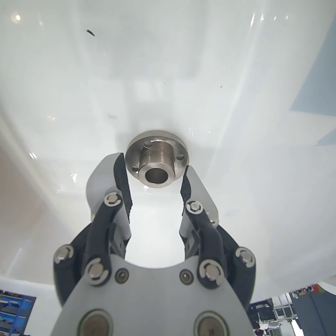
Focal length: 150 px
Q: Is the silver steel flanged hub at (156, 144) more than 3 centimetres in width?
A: yes
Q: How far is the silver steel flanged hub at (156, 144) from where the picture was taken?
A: 12.1 centimetres
